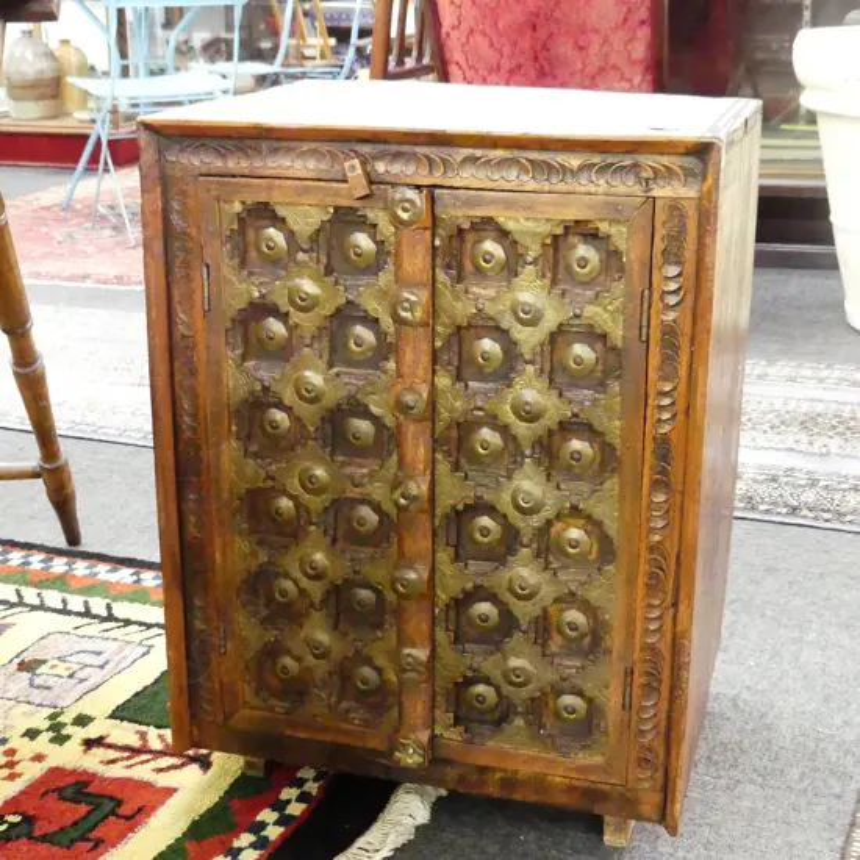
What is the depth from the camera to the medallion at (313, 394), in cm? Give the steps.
Edge pixels: (290, 360), (335, 406)
Physical span across the line of sight ≈ 6.1 cm
Apparent span = √((335 − 290)² + (406 − 360)²) = 64 px
Focal length ≈ 1690 px
Depth = focal length × physical span / apparent span = 1690 × 6.1 / 64 = 161.1 cm
